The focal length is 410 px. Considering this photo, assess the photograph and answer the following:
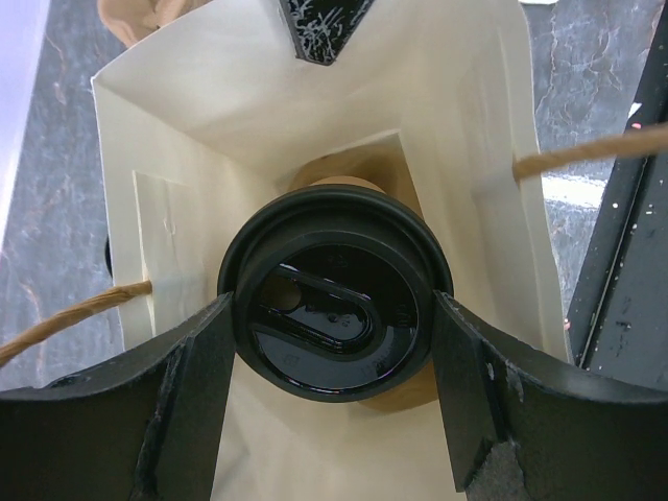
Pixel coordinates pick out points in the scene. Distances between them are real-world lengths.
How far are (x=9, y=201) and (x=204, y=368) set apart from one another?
2.099 ft

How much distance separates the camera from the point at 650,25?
0.33 m

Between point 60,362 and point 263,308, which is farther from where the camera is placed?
point 60,362

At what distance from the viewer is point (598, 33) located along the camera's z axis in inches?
13.32

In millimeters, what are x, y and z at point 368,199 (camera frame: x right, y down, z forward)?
(10, -17, 138)

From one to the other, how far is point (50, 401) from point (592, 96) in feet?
1.34

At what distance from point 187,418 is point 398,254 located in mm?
76

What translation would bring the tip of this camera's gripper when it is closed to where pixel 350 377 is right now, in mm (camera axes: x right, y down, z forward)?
(5, 28, 2)

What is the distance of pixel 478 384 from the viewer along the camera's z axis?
3.89 inches

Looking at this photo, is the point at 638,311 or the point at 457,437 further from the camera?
the point at 638,311

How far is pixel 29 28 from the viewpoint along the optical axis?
546 millimetres

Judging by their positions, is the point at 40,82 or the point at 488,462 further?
the point at 40,82

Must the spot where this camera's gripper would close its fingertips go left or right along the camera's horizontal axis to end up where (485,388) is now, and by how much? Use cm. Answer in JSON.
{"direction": "right", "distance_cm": 3.5}

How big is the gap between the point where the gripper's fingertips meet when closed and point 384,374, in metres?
0.03

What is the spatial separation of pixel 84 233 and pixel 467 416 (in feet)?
1.83

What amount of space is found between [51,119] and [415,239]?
0.60 meters

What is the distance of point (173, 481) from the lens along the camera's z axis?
3.48 inches

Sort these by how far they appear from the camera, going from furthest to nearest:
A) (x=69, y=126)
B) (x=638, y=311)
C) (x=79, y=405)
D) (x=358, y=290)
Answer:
(x=69, y=126) → (x=638, y=311) → (x=358, y=290) → (x=79, y=405)

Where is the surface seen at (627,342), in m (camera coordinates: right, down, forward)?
(0.234, 0.074, 0.328)

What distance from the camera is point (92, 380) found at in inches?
2.91

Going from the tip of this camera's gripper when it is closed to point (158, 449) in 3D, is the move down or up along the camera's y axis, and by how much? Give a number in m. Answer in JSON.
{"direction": "down", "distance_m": 0.021}

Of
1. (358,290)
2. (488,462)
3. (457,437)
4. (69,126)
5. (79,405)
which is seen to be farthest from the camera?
(69,126)

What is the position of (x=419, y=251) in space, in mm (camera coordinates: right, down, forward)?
(27, 0, 142)

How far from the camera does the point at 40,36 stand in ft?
1.81

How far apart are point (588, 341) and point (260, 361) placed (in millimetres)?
309

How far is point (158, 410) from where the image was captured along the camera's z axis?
81mm

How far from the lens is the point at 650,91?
327mm
